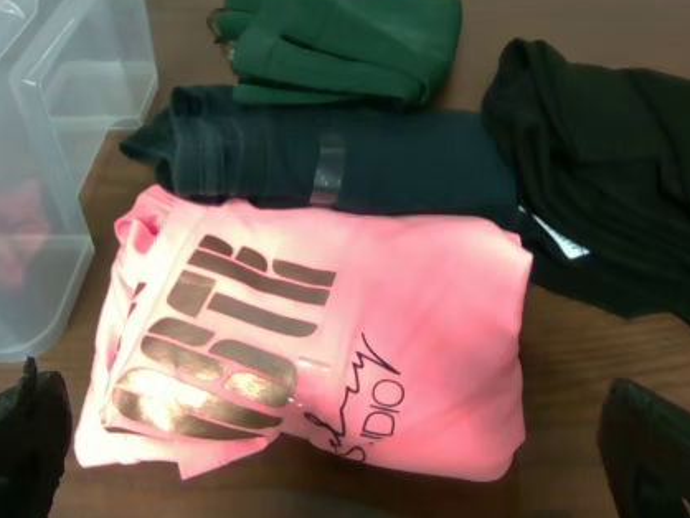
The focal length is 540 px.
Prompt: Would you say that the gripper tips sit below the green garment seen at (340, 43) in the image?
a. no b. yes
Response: b.

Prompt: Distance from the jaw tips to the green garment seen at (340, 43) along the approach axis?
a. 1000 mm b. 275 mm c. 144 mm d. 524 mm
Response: b.

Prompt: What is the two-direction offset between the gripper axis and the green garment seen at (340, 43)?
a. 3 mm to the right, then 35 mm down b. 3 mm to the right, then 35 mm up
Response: b.

